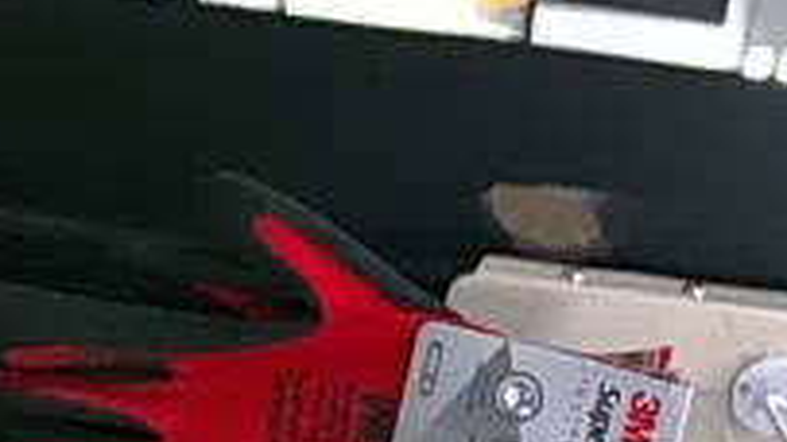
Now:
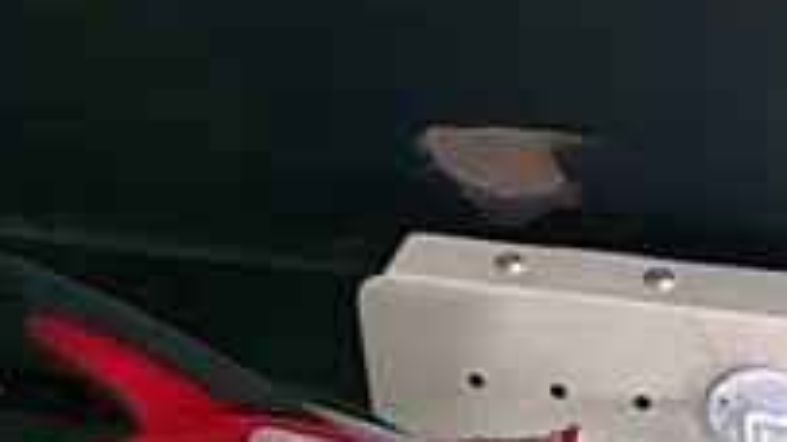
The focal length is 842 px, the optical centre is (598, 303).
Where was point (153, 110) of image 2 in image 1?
[255, 161]
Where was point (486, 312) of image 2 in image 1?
[555, 307]
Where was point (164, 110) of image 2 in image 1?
[266, 161]
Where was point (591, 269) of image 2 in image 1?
[638, 282]
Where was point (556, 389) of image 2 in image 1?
hidden
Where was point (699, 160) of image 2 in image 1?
[712, 215]
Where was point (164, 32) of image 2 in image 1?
[285, 96]
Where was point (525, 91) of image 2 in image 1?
[580, 155]
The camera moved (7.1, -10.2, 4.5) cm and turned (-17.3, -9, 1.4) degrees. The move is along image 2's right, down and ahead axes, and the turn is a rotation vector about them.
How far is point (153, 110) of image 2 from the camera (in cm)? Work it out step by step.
In image 1: (255, 161)
Lens distortion: small
With the camera's turn undone = (255, 161) rotated by (17.3, 9, -1.4) degrees = (369, -101)
Shift in x = 369 - 153 = 216 px
Pixels from centre = 369 - 598 = -229 px
Depth = (focal length · move right - pixels from centre · move ahead) / shift = (842 · 7.1 - (-229) · 4.5) / 216 = (5978.2 - (-1030.5)) / 216 = 7008.7 / 216 = 32.4 cm
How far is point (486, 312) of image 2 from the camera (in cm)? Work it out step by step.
In image 1: (555, 307)
Lens distortion: small
With the camera's turn undone = (555, 307) rotated by (17.3, 9, -1.4) degrees = (687, 43)
Shift in y = 43 - 312 = -269 px
Pixels from centre = 43 - 303 = -260 px
Depth = (focal length · move down - pixels from centre · move ahead) / shift = (842 · (-10.2) - (-260) · 4.5) / (-269) = (-8588.4 - (-1170)) / (-269) = -7418.4 / (-269) = 27.6 cm
